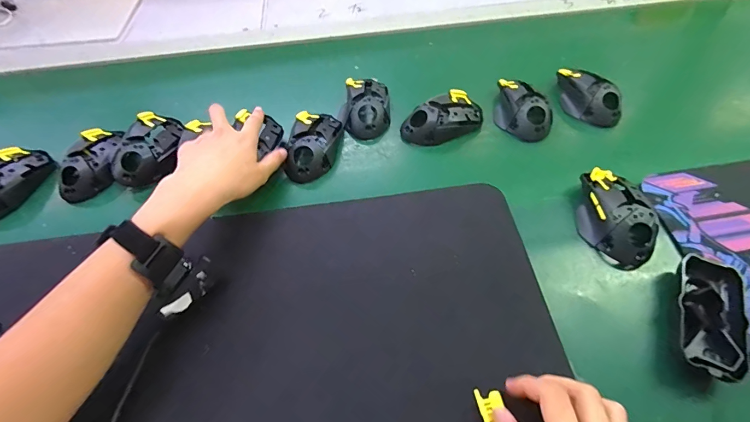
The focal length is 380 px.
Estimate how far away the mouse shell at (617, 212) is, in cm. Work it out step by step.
Edge pixels: (615, 174), (615, 268)
Actual size ≈ 10.2 cm
Size in pixels = 268 - 174 = 94 px
Depth = focal length · actual size / size in pixels = 380 · 10.2 / 94 = 41.2 cm
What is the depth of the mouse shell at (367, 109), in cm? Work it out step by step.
Edge pixels: (367, 78), (367, 140)
Actual size ≈ 9.0 cm
Size in pixels = 140 - 78 = 62 px
Depth = focal length · actual size / size in pixels = 380 · 9.0 / 62 = 55.2 cm
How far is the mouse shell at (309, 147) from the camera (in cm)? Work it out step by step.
Edge pixels: (324, 113), (300, 183)
Actual size ≈ 9.9 cm
Size in pixels = √((324 - 300)² + (183 - 113)²) = 74 px
Depth = focal length · actual size / size in pixels = 380 · 9.9 / 74 = 50.8 cm
